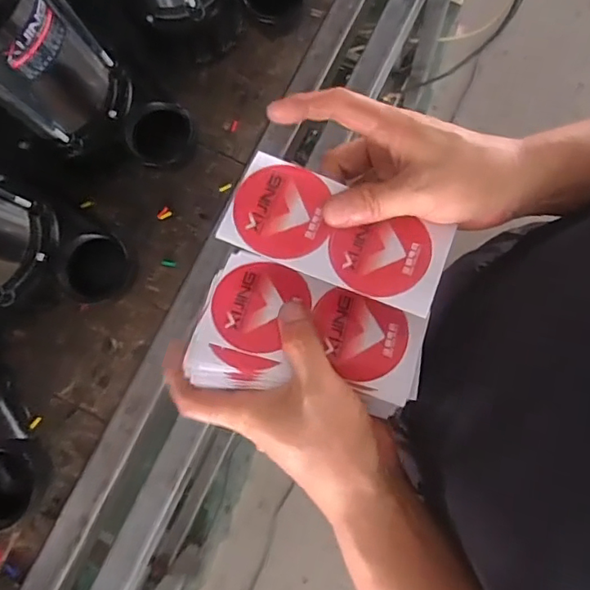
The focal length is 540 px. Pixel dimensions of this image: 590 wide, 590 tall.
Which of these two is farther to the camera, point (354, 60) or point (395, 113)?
point (354, 60)

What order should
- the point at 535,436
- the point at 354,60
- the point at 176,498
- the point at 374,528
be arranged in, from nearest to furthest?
1. the point at 535,436
2. the point at 374,528
3. the point at 176,498
4. the point at 354,60

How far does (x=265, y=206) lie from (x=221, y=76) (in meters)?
0.39

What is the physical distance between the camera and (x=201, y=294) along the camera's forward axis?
0.65 meters

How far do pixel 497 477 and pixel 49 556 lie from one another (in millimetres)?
541

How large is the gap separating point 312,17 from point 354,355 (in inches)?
20.40

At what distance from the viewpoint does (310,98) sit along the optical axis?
34.6cm

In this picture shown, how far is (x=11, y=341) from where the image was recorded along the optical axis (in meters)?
0.67

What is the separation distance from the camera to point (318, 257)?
356 millimetres

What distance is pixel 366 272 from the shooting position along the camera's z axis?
1.160 feet

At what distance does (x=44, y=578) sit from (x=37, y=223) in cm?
37.2

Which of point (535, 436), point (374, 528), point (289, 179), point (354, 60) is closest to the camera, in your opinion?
point (535, 436)

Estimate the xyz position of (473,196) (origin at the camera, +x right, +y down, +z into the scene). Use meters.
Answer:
(0.113, -0.063, 0.329)

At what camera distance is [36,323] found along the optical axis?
672 millimetres

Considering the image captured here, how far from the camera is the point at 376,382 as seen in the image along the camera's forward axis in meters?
0.36

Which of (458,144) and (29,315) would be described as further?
(29,315)

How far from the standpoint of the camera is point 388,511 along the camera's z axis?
32.7 centimetres

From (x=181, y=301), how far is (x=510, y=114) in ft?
4.26

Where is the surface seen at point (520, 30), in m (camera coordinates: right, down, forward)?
(0.654, -0.768, 1.446)

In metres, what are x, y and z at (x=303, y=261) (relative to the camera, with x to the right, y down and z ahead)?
(0.007, -0.023, 0.355)

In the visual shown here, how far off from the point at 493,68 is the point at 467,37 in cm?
13.0

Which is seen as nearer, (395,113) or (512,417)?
(512,417)

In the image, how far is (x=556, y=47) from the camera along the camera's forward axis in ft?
4.85
